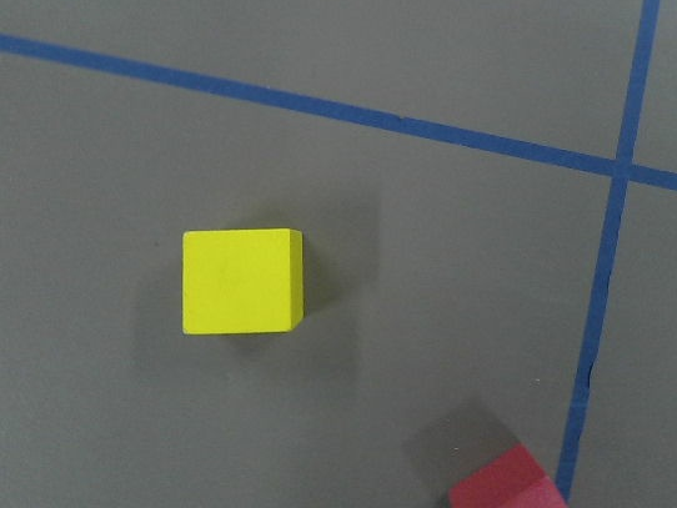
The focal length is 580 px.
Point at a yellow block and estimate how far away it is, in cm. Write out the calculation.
Pixel: (244, 281)
Edge pixels: (243, 230), (243, 333)
Size in pixels = 333 - 230 = 103 px
Physical size: about 4.9 cm
Distance from the camera = focal length * physical size / size in pixels = 580 * 4.9 / 103 = 27.6 cm
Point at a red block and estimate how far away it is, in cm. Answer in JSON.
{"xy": [506, 489], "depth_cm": 29.5}
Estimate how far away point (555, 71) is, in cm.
33.9
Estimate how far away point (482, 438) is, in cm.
32.6
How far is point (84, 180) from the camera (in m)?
0.322
